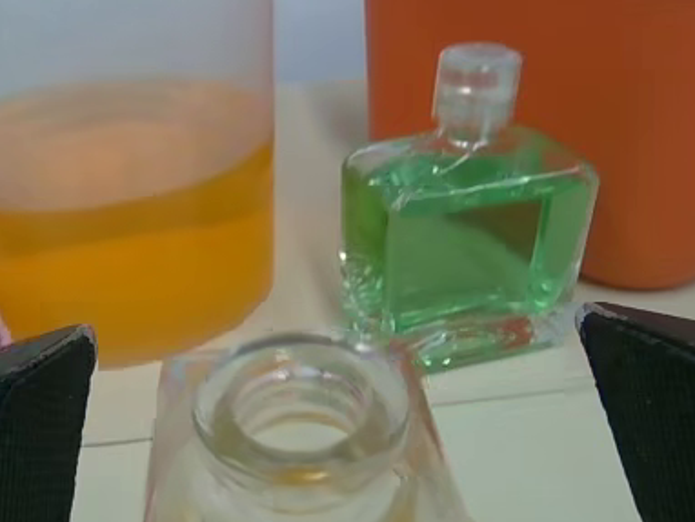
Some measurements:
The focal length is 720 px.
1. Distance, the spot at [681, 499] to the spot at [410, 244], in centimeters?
about 19.3 centimeters
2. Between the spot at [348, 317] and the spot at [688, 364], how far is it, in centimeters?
about 24.4 centimeters
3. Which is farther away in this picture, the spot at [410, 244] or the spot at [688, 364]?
the spot at [410, 244]
